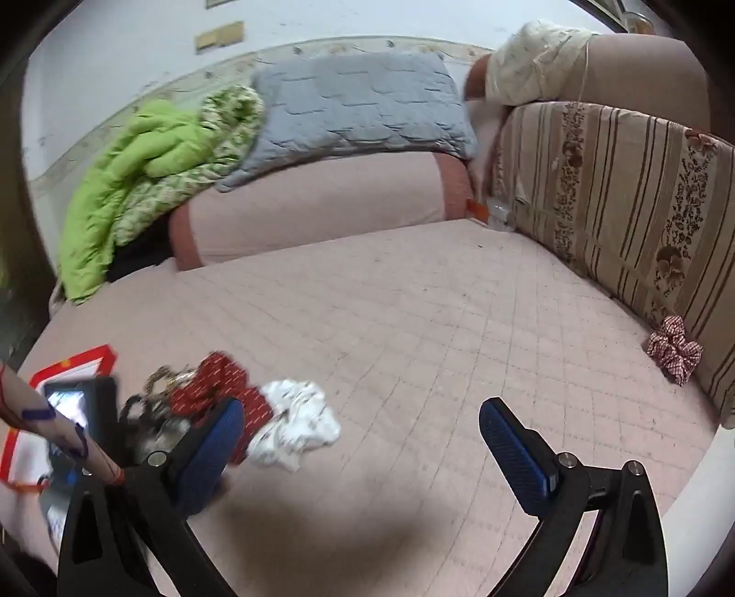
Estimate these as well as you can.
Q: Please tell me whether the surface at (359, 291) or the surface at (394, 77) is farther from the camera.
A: surface at (394, 77)
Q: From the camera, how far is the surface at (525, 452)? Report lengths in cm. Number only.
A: 6.8
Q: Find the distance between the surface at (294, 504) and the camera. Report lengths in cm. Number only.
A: 17.9
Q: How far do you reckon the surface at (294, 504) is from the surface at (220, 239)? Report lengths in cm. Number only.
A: 61.6
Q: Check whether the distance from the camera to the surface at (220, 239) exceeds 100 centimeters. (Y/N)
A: N.
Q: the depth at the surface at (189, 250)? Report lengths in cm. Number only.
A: 60.4
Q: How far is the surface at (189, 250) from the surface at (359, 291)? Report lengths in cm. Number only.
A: 49.0
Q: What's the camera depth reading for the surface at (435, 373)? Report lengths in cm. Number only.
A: 28.0
